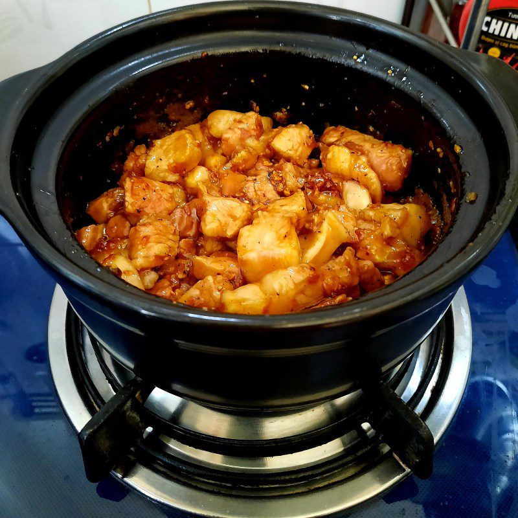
How long is the cooked food in pot, as best you can tell in inches? Leave out the unit.

6

Give me the depth of the cooked food in pot. In inches, please. Leave out the unit.

13

